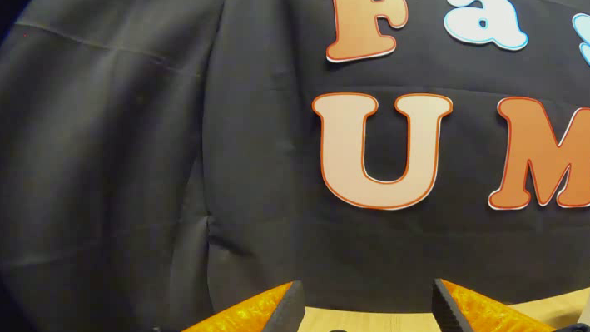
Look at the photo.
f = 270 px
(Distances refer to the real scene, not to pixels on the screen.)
Prompt: Quick check: how far is point <169, 205> from point <393, 313>?
Response: 0.65 meters

Prompt: Is point <483, 320> nearer to the camera than point <290, 275>, or the other way round?
Response: point <483, 320>

Prompt: Is point <169, 205> or point <290, 74> the nearer one?
Response: point <169, 205>

Prompt: Check whether the distance from the camera to point <528, 79> exceeds 0.9 meters. True or false?
Response: false

